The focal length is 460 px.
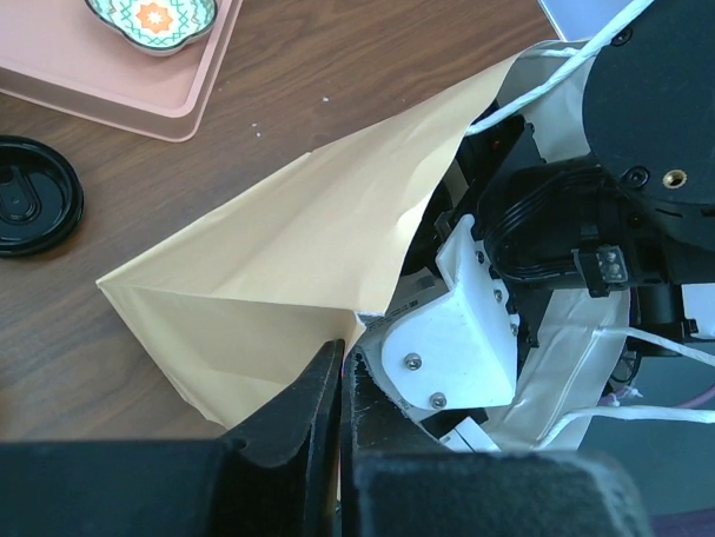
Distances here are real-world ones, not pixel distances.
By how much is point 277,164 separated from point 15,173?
0.681 feet

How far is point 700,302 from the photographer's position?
39.4 cm

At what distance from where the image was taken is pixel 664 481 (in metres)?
0.540

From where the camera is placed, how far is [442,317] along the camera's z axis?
0.146 m

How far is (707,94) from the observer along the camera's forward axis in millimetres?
96

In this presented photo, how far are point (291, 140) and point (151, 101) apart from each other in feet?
0.420

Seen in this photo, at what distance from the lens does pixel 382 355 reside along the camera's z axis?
0.491 ft

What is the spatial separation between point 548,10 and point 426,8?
0.206 metres

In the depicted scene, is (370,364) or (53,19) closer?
(370,364)

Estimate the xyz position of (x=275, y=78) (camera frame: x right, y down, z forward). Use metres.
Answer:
(-0.083, -0.191, 0.464)

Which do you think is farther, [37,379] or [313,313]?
[37,379]

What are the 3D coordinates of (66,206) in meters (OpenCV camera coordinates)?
(-0.221, -0.047, 0.351)

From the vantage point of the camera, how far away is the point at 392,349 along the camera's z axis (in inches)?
5.87

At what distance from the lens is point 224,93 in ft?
1.451

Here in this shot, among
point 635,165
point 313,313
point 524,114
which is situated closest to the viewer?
point 635,165

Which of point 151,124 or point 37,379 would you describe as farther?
point 151,124

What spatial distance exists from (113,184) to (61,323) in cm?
12.1

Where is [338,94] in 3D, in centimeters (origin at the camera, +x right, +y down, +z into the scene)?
(-2.0, -18.3, 48.7)

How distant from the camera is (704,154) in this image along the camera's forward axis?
0.315 ft

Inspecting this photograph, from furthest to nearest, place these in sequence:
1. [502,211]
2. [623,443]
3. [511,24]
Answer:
[511,24]
[623,443]
[502,211]

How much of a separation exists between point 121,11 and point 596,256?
16.75 inches

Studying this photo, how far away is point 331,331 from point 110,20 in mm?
377

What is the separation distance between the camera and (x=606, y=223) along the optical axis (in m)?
0.167
